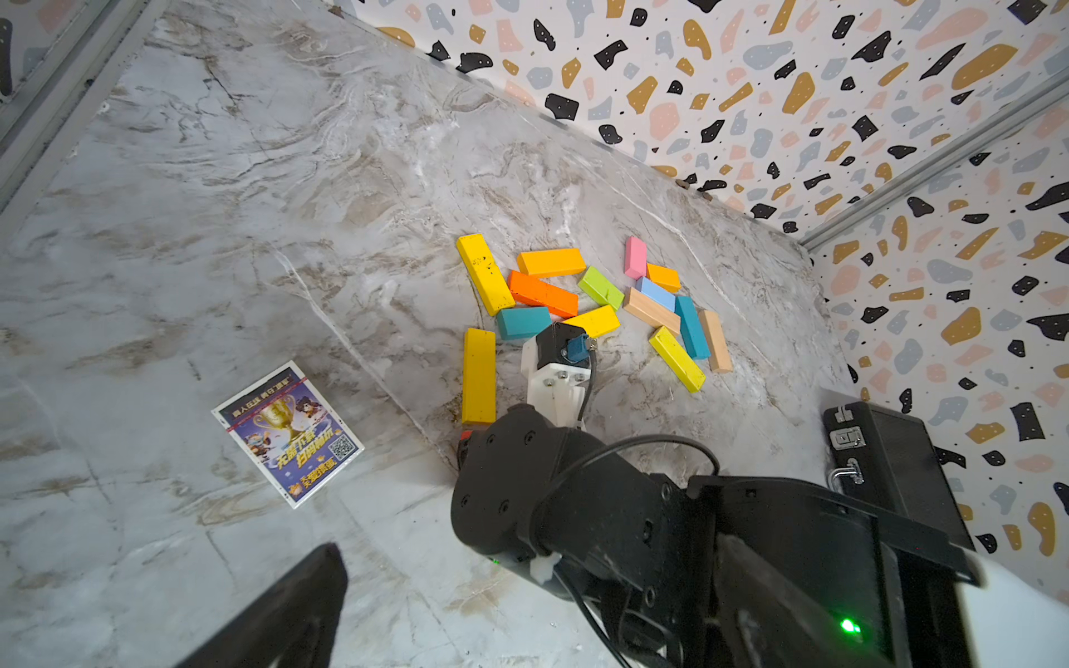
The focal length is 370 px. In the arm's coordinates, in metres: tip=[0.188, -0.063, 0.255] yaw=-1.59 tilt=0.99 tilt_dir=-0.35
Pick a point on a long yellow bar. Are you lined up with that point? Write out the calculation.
Long yellow bar: pixel (479, 375)
Where the gripper would land if it went straight down: (387, 547)
Offset right in the image ~ 0.061 m
Offset up in the image ~ 0.140 m
Image right, in the arm's axes = (cos(yaw), sin(yaw)) = (cos(-1.59), sin(-1.59)) = (-0.019, -1.000)
Image up, in the arm's axes = (-sin(yaw), cos(yaw)) = (1.000, -0.019)
Move = offset right * image right + offset up * image up = 0.061 * (-0.019, -1.000) + 0.140 * (1.000, -0.019) = (0.139, -0.064) m
Goal = tip + move = (0.188, -0.063) + (0.139, -0.064) = (0.327, -0.127) m
Length of the move = sqrt(0.139**2 + (-0.064)**2) = 0.153 m
Lined up (within 0.02 m)? 0.153 >= 0.02, so no
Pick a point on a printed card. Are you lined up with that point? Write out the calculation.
Printed card: pixel (287, 434)
Where the gripper would land if it went straight down: (387, 547)
Offset right in the image ~ -0.085 m
Offset up in the image ~ 0.071 m
Image right, in the arm's axes = (cos(yaw), sin(yaw)) = (cos(-1.59), sin(-1.59)) = (-0.019, -1.000)
Image up, in the arm's axes = (-sin(yaw), cos(yaw)) = (1.000, -0.019)
Move = offset right * image right + offset up * image up = -0.085 * (-0.019, -1.000) + 0.071 * (1.000, -0.019) = (0.073, 0.084) m
Goal = tip + move = (0.188, -0.063) + (0.073, 0.084) = (0.261, 0.021) m
Length of the move = sqrt(0.073**2 + 0.084**2) = 0.111 m
Lined up (within 0.02 m)? 0.111 >= 0.02, so no
